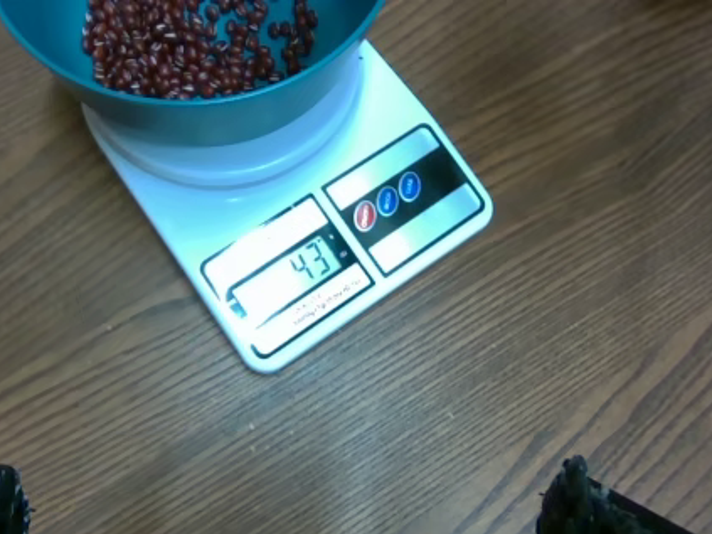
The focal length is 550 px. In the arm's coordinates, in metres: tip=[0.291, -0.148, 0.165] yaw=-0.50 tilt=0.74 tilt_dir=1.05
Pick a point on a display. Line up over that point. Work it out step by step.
Display: at (300, 270)
Spot straight below the gripper: (283, 475)
Gap right in the picture: about 0.007 m
Gap up in the picture: about 0.096 m
Picture right, in the arm's axes = (cos(yaw), sin(yaw)) = (cos(-0.50), sin(-0.50)) = (0.878, -0.479)
Picture up, in the arm's axes = (-sin(yaw), cos(yaw)) = (0.479, 0.878)
Move = gap right * picture right + gap up * picture up = 0.007 * (0.878, -0.479) + 0.096 * (0.479, 0.878) = (0.052, 0.081) m
New position = tip + move = (0.291, -0.148) + (0.052, 0.081) = (0.343, -0.067) m
Distance to move = sqrt(0.052^2 + 0.081^2) = 0.096 m
Lined up before the move (within 0.02 m)? 0.096 >= 0.02, so no
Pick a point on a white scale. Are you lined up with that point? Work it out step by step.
White scale: at (303, 216)
Spot straight below the gripper: (283, 475)
Gap right in the picture: about 0.008 m
Gap up in the picture: about 0.123 m
Picture right, in the arm's axes = (cos(yaw), sin(yaw)) = (cos(-0.50), sin(-0.50)) = (0.878, -0.479)
Picture up, in the arm's axes = (-sin(yaw), cos(yaw)) = (0.479, 0.878)
Move = gap right * picture right + gap up * picture up = 0.008 * (0.878, -0.479) + 0.123 * (0.479, 0.878) = (0.066, 0.104) m
New position = tip + move = (0.291, -0.148) + (0.066, 0.104) = (0.357, -0.044) m
Distance to move = sqrt(0.066^2 + 0.104^2) = 0.123 m
Lined up (within 0.02 m)? 0.123 >= 0.02, so no
